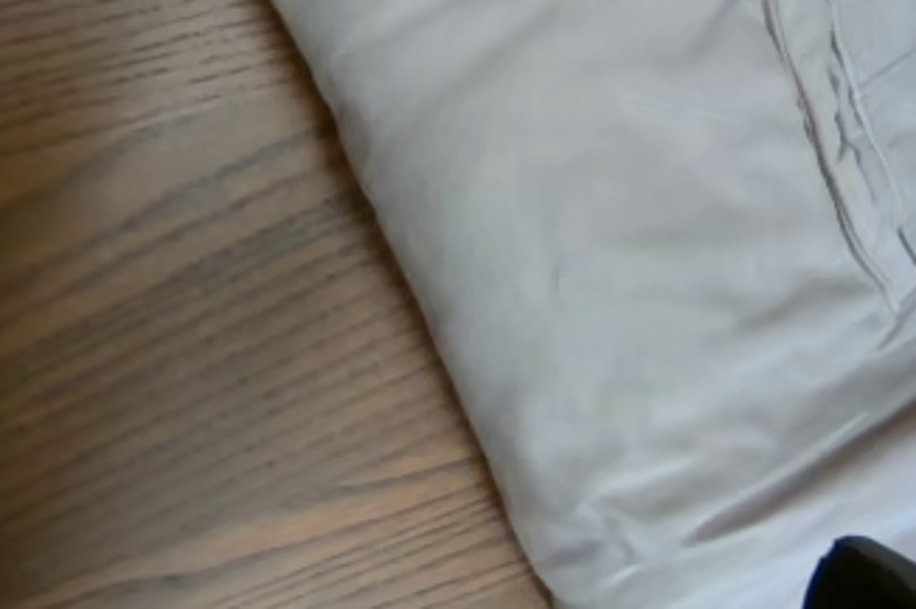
What's the approach-axis offset to the cloth at pixel (712, 18) from the fingertips?
Close to 8.6 inches.
sideways and vertical correction to aim the gripper at the cloth at pixel (712, 18)?
It needs 4.0 inches right and 0.4 inches up.
